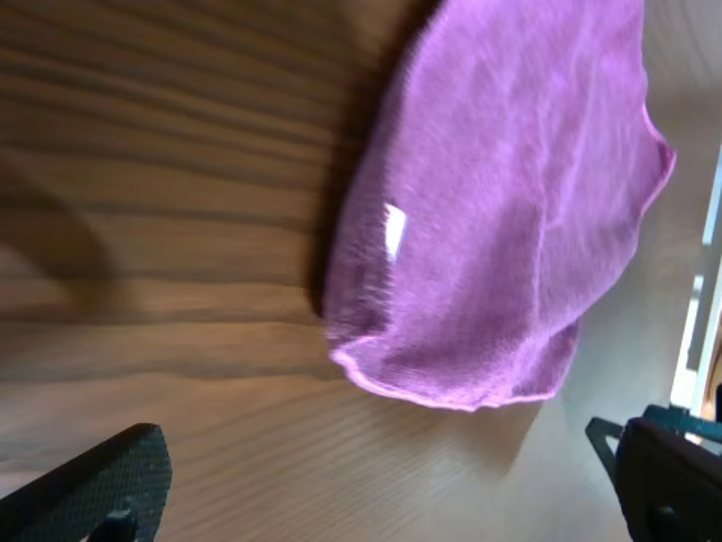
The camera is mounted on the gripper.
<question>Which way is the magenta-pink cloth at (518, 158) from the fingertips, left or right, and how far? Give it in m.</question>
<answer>Right 0.069 m</answer>
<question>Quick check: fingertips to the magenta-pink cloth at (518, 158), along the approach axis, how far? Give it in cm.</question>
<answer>About 17.6 cm</answer>
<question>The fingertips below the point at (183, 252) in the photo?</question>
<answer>Yes</answer>
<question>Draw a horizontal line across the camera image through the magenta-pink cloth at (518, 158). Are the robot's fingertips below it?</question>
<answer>Yes</answer>
